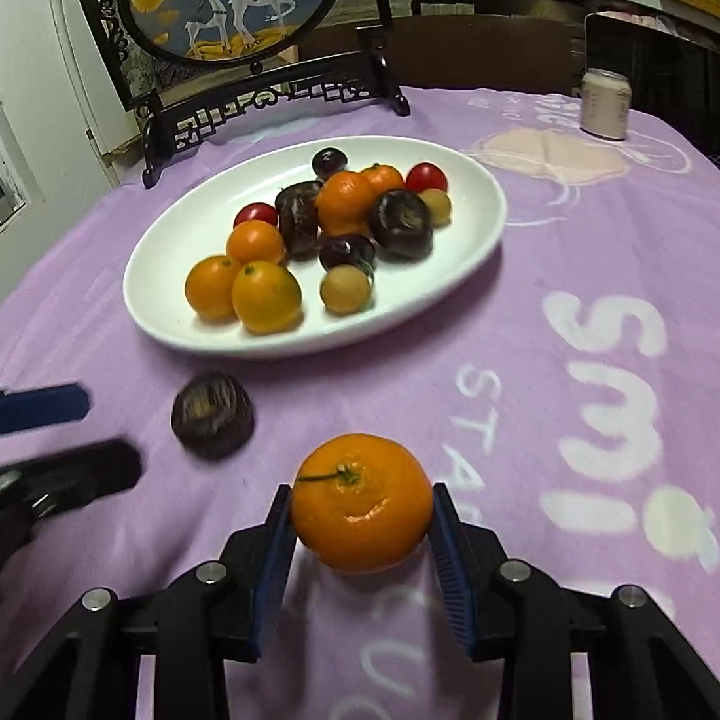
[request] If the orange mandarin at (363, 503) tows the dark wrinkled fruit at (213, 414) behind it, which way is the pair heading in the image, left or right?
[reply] Right.
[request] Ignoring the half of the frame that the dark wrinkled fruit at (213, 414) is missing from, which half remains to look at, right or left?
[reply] Left.
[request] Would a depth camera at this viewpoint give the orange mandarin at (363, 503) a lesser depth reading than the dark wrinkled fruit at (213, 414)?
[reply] Yes.
